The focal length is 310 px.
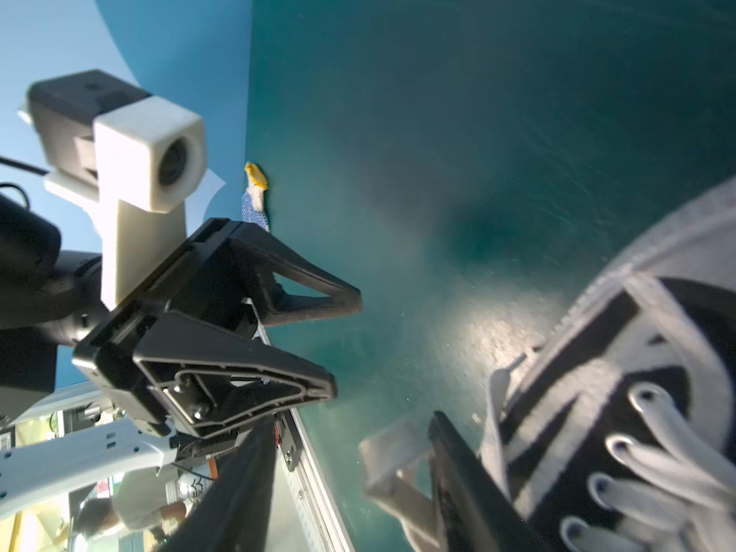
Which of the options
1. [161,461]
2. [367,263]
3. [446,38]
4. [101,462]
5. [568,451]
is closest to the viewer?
[568,451]

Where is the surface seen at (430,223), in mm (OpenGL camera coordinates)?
(40, 33, -204)

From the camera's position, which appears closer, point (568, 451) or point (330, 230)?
point (568, 451)

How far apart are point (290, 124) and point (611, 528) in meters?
0.377

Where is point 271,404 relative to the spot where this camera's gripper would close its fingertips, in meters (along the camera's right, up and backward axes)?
(-0.034, -0.008, -0.039)

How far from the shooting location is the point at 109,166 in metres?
0.090

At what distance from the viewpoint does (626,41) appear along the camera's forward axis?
0.117 metres

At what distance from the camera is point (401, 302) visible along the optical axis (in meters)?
0.237

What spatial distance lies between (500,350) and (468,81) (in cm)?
13.9

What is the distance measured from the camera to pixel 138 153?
0.086 meters

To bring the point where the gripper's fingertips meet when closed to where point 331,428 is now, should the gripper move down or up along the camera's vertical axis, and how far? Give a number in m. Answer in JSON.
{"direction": "down", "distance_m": 0.117}

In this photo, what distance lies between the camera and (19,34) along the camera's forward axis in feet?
1.108

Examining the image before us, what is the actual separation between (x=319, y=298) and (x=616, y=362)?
5.06 inches

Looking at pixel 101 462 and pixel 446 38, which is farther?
pixel 101 462

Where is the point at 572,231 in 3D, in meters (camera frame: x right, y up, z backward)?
(0.089, 0.019, -0.142)

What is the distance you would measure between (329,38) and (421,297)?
0.230 metres

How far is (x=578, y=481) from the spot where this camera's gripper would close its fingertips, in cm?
7.7

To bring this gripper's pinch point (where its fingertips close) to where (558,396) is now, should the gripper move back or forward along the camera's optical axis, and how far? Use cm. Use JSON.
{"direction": "forward", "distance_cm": 1.8}

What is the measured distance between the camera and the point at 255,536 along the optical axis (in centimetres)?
8.1

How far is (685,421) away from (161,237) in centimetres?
19.0

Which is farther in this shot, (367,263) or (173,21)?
(173,21)

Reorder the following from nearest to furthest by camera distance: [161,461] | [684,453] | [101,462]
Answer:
1. [684,453]
2. [101,462]
3. [161,461]

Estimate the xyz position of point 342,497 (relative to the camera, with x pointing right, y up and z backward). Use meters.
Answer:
(-0.030, -0.229, -0.361)

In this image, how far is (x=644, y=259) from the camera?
0.101 m

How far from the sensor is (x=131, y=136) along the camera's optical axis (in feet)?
0.275

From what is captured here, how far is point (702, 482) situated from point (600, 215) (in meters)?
0.086

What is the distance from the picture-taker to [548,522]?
0.111 m
